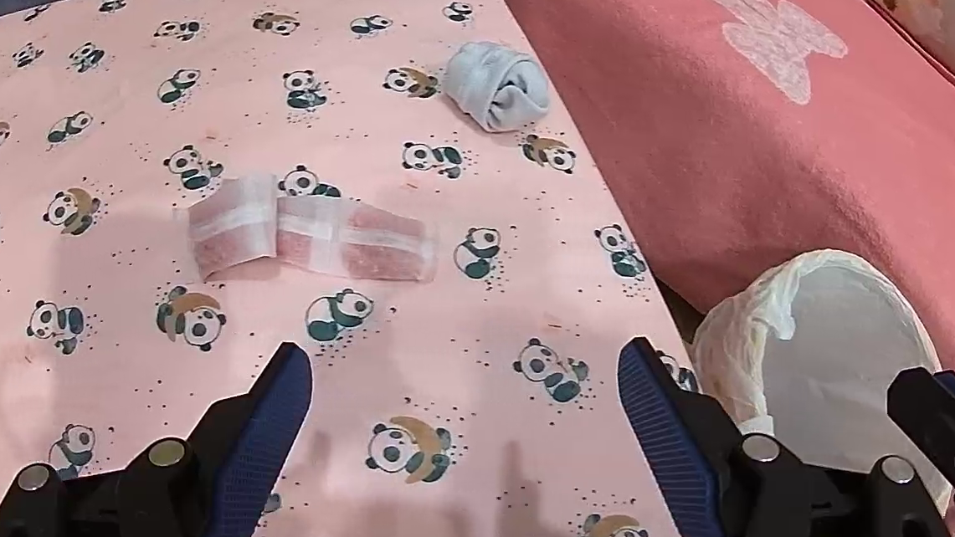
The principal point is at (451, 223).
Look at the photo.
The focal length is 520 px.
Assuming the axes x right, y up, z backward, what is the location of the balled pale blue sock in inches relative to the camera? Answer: 0.7, 2.8, -11.6
